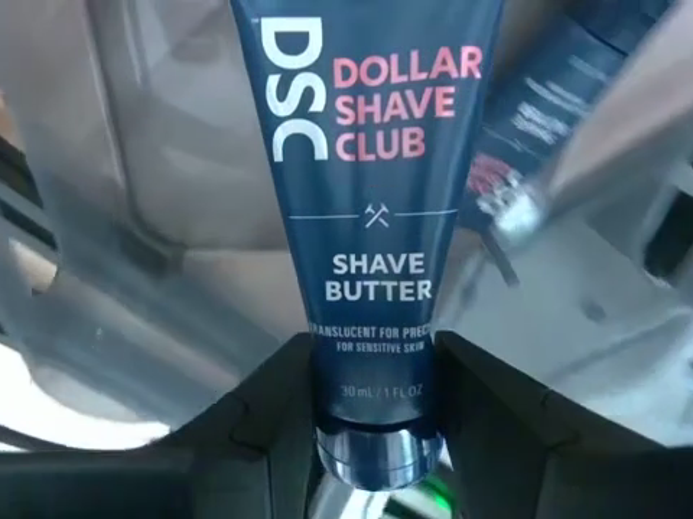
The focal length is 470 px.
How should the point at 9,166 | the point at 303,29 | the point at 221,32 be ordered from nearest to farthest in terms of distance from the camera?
1. the point at 303,29
2. the point at 221,32
3. the point at 9,166

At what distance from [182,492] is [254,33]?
0.064 meters

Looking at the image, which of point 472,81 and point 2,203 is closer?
point 472,81

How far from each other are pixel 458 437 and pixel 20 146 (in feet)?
0.595

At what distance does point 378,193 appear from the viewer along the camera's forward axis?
0.077 metres

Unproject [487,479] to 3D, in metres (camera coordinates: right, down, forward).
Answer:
(0.023, 0.036, 0.077)

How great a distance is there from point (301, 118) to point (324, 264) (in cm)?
2.5

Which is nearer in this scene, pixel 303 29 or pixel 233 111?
pixel 303 29

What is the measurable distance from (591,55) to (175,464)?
161mm

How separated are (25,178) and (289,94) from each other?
0.510ft

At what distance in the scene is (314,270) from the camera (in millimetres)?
83

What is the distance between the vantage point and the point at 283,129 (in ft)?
0.248

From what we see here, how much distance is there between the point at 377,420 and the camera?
0.091m

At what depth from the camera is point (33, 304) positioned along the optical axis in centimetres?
20.5

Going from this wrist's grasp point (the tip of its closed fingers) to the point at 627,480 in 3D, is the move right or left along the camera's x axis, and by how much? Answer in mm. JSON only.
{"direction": "right", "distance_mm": 20}

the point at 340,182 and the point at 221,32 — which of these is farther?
the point at 221,32

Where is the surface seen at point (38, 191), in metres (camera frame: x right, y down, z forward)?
(-0.121, -0.027, 0.180)

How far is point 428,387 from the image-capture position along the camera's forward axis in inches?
3.60

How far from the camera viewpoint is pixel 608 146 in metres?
0.187

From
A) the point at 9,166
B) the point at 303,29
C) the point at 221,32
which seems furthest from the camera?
the point at 9,166

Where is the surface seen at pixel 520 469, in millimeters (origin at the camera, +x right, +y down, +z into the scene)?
(25, 30, 66)

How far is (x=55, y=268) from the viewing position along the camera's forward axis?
0.200 meters

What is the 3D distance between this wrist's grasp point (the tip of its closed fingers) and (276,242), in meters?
0.102

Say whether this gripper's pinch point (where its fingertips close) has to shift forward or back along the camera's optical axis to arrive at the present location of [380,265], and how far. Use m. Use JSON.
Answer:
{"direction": "back", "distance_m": 0.029}

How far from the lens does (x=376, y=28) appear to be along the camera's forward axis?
6.8 cm

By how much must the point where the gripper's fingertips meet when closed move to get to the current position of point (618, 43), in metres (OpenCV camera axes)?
(0.075, -0.085, 0.033)
